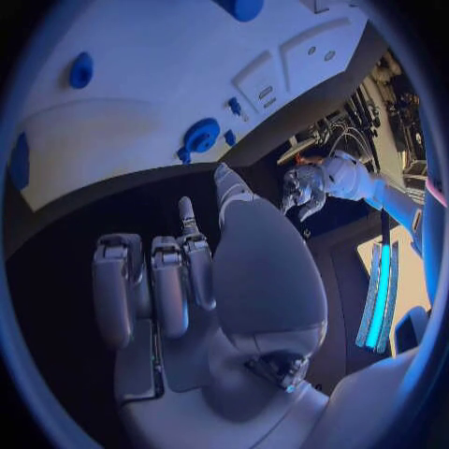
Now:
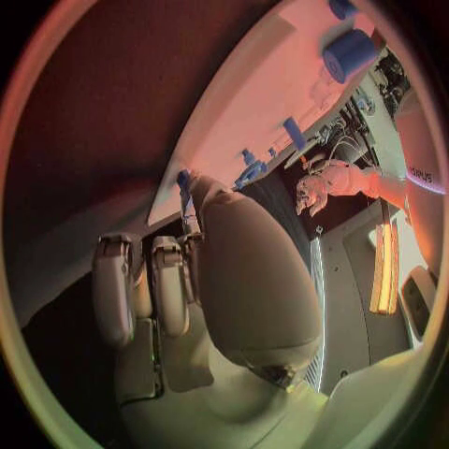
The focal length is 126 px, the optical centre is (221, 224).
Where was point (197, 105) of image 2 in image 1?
out of view
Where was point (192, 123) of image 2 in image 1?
out of view
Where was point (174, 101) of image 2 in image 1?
out of view
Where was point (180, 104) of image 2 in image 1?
out of view
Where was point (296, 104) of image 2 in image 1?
out of view
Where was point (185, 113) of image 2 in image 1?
out of view
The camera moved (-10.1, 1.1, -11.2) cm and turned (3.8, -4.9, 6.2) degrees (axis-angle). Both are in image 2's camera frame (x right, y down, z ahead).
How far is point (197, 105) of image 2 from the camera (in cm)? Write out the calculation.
Match in image 1: out of view, so can't triangulate
Estimated depth ~ 7.2 cm
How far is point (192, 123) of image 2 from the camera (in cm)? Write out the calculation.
Match in image 1: out of view, so can't triangulate
Estimated depth ~ 7.9 cm
